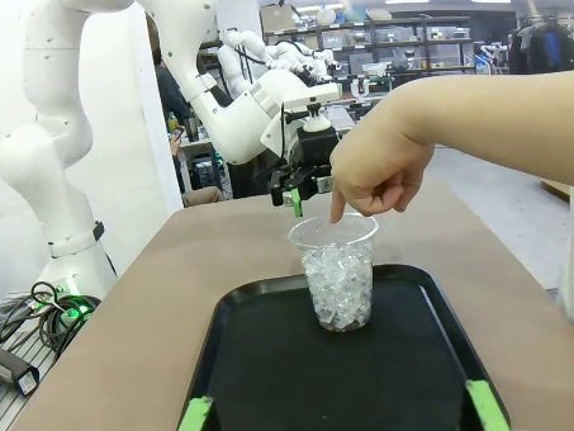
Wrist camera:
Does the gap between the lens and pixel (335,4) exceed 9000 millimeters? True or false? false
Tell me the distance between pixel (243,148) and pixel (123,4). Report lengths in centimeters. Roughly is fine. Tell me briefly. A string stretched from pixel (243,148) to pixel (123,4) would measure 35 centimeters.
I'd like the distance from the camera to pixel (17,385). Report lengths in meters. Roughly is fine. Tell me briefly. The z-distance from the camera to pixel (17,385) is 0.63 meters.
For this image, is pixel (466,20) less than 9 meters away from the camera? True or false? true
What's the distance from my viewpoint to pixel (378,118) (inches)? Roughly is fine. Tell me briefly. Relative to the camera, pixel (378,118) sits at a depth of 14 inches.
